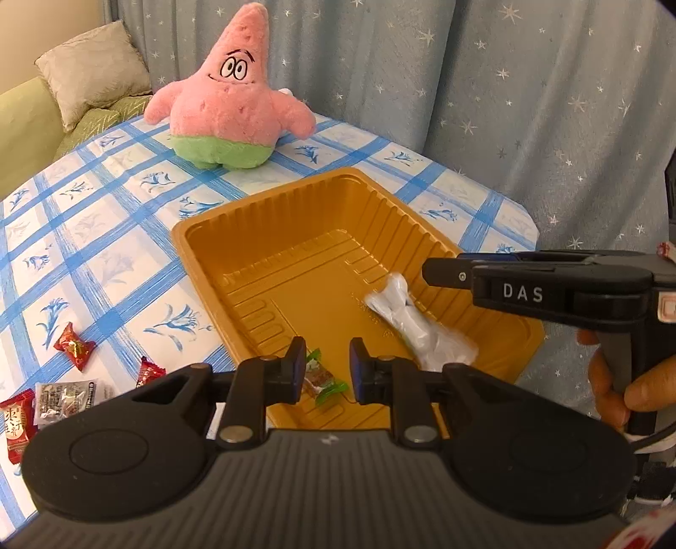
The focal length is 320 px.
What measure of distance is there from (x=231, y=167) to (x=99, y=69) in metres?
1.053

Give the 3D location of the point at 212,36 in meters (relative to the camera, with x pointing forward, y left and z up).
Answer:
(0.706, 0.348, 0.689)

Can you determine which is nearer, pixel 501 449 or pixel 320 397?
pixel 501 449

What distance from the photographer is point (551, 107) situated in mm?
384

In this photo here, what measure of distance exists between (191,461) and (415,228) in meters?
0.286

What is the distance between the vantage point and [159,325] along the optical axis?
269 millimetres

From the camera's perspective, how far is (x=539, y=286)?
0.345 ft

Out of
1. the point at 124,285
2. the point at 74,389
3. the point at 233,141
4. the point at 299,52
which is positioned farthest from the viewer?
the point at 299,52

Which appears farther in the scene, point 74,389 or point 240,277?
point 240,277

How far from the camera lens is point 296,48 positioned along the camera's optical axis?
2.003 ft

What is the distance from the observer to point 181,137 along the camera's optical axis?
37.7 centimetres

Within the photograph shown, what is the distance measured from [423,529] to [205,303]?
8.07 inches

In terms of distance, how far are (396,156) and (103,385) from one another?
0.546 meters

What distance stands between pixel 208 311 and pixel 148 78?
51.75 inches

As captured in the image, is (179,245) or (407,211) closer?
(179,245)

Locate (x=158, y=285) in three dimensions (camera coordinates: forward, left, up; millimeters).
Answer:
(298, 180, -19)

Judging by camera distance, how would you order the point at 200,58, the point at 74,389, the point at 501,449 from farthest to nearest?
the point at 200,58 > the point at 74,389 > the point at 501,449

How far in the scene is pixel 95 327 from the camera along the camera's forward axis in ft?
0.832

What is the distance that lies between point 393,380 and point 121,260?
1.142 ft

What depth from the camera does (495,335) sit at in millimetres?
253

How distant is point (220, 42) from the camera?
33.9 cm

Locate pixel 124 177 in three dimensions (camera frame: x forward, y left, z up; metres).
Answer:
(0.417, 0.331, 0.145)

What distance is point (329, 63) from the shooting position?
0.649 m
